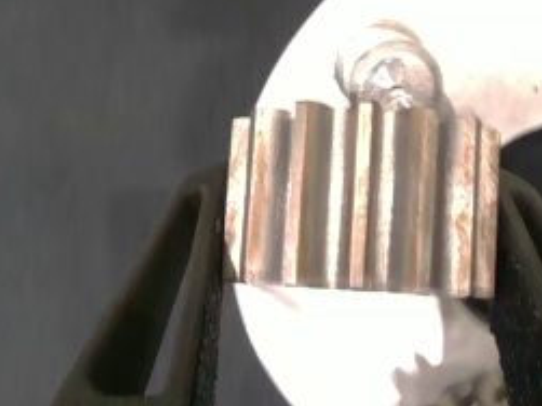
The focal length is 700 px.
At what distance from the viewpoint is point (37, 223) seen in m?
0.153

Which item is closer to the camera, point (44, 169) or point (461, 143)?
point (461, 143)

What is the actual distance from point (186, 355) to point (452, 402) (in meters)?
0.088

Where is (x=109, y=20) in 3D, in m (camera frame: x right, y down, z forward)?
(-0.032, -0.036, 0.139)

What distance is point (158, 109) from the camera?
14.4 centimetres

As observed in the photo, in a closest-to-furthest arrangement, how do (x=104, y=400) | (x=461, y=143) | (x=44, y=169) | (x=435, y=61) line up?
1. (x=104, y=400)
2. (x=461, y=143)
3. (x=435, y=61)
4. (x=44, y=169)

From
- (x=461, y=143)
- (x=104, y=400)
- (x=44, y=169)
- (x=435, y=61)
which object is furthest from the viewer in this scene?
(x=44, y=169)

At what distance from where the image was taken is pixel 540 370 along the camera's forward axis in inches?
3.44

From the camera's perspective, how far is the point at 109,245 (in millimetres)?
154

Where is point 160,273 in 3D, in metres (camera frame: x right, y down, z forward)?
(-0.015, 0.010, 0.095)

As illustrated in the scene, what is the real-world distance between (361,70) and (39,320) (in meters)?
0.092

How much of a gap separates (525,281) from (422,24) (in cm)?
5.7

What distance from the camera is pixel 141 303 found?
0.090 metres

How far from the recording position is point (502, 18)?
128 millimetres

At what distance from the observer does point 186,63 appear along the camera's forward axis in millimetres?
140

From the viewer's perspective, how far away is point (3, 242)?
0.508 feet

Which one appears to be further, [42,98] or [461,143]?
[42,98]

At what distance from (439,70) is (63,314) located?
9.8 centimetres

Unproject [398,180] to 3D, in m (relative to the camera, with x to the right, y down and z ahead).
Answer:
(0.019, -0.003, 0.104)

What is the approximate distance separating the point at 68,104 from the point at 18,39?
1.6cm

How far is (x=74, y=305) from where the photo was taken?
0.159 m

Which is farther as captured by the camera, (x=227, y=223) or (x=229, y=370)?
(x=229, y=370)
